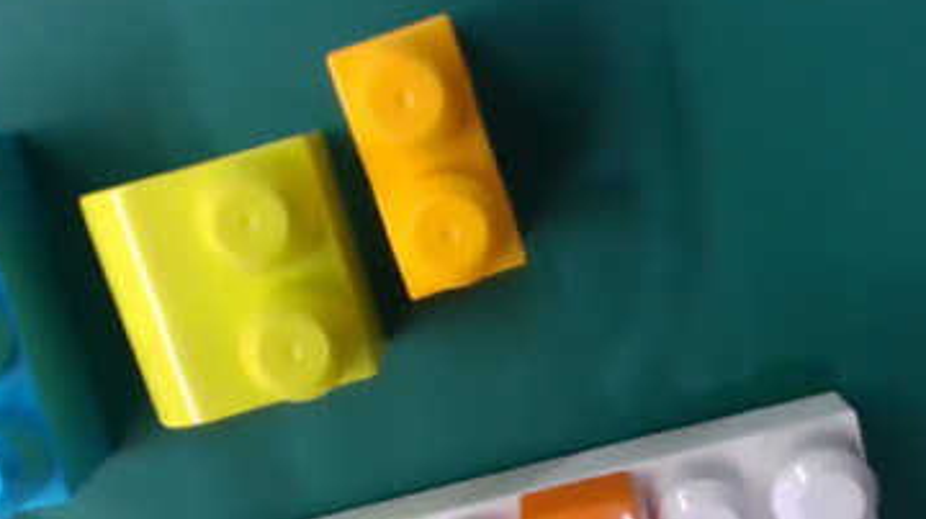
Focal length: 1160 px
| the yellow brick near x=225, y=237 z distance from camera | 0.27 meters |
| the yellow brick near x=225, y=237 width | 0.06 meters |
